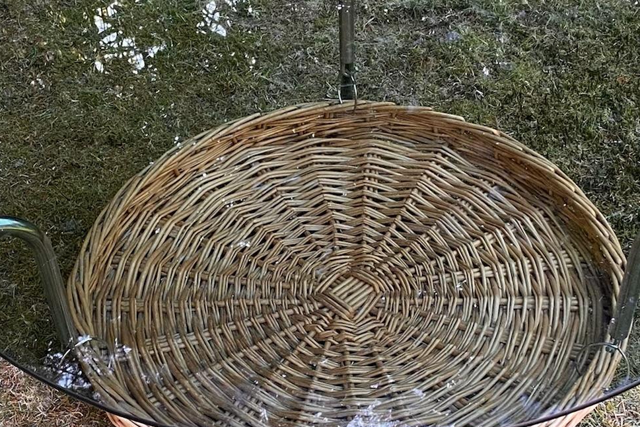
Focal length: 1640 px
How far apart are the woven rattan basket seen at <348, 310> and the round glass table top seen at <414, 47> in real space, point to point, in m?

0.32 m

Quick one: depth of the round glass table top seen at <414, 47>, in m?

1.78 m

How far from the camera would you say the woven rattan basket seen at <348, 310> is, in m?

1.63 m

